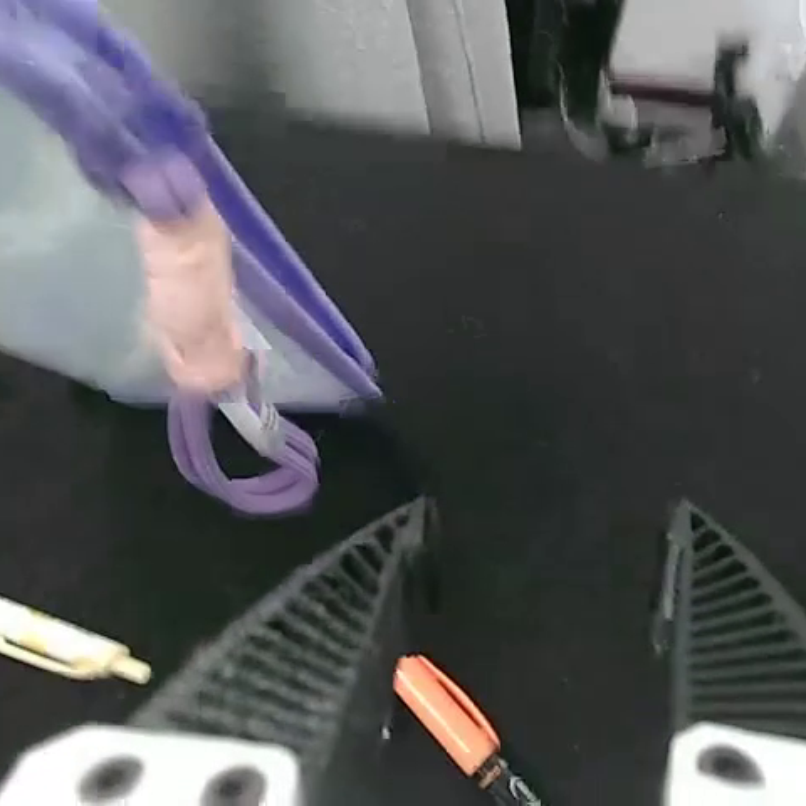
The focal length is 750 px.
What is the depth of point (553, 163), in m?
0.44
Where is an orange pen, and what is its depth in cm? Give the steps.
Pixel: (460, 729)
Edges: (446, 753), (486, 719)
Size in the image = √((486 - 446)² + (753 - 719)²) = 52 px
Real size ≈ 1.7 cm
Distance = focal length · real size / size in the image = 750 · 1.7 / 52 = 24.5 cm
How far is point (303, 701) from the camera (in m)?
0.09
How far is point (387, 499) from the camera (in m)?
0.31
